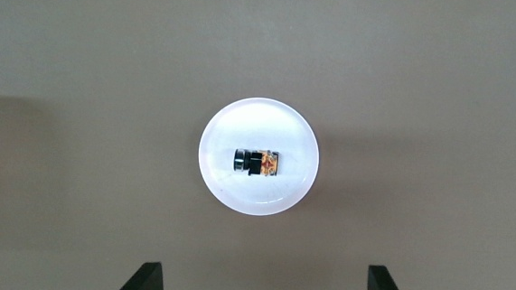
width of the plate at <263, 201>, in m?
0.186 metres
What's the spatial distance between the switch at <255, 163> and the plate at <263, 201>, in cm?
7.4 centimetres
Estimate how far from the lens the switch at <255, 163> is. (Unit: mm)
528 millimetres
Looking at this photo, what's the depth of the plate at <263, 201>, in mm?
565 millimetres
